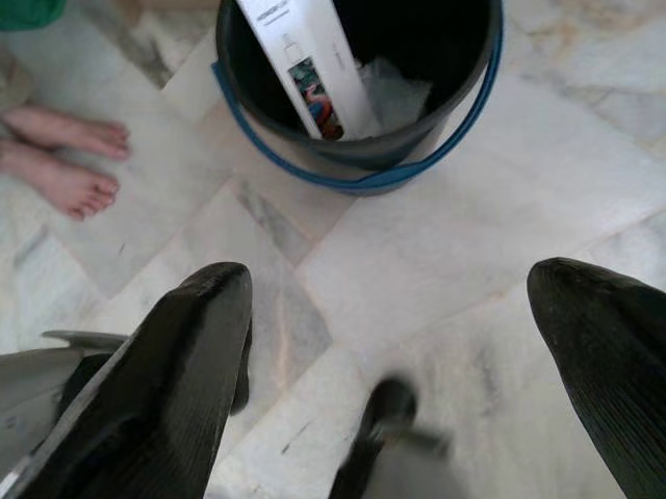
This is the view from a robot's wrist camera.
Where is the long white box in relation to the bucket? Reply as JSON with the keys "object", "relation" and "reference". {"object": "white box", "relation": "in", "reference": "bucket"}
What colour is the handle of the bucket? The bucket's handle is blue.
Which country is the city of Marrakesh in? Morocco
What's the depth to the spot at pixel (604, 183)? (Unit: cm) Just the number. 62.8
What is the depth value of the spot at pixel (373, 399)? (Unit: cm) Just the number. 61.9
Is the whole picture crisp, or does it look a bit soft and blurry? A bit soft and blurry
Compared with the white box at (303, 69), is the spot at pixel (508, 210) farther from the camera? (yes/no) Yes
